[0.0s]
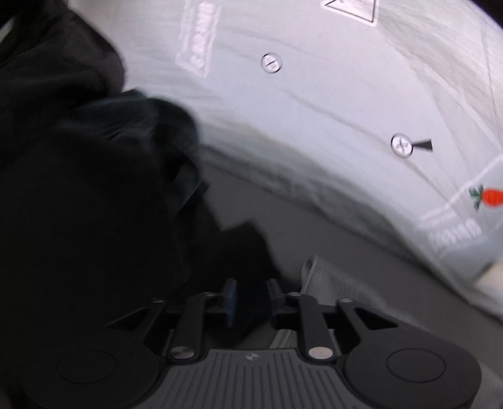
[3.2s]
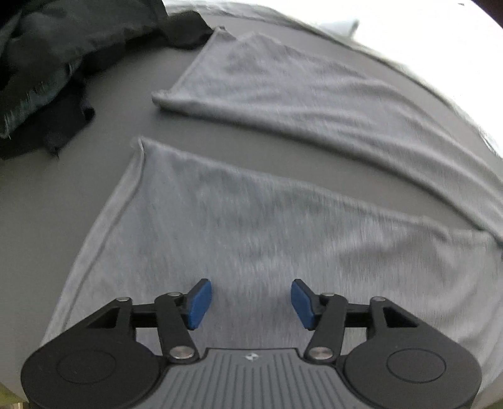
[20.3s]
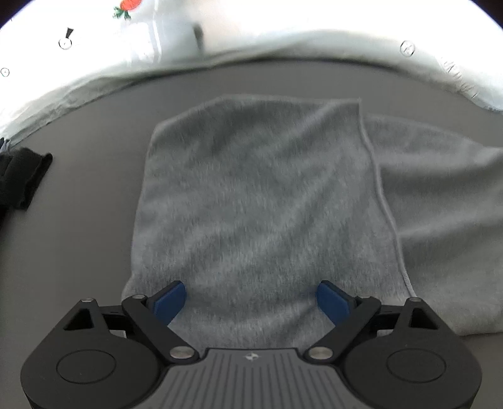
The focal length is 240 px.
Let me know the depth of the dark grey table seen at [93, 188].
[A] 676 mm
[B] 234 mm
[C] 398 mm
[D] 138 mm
B
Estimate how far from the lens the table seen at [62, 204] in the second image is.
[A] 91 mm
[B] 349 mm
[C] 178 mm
C
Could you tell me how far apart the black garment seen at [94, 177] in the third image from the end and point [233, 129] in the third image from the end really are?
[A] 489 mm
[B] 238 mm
B
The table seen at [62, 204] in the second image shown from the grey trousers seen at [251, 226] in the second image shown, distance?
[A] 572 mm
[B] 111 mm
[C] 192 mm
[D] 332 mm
C
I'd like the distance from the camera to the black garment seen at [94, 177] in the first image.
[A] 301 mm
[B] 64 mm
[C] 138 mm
C
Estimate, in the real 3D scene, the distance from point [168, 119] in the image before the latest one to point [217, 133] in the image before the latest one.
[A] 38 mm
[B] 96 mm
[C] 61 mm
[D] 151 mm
C
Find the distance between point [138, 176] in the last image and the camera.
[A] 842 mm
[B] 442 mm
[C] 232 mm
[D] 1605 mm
C
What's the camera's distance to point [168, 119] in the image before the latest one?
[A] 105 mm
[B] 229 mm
B
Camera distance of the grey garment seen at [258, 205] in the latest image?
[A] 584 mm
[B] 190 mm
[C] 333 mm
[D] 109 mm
B
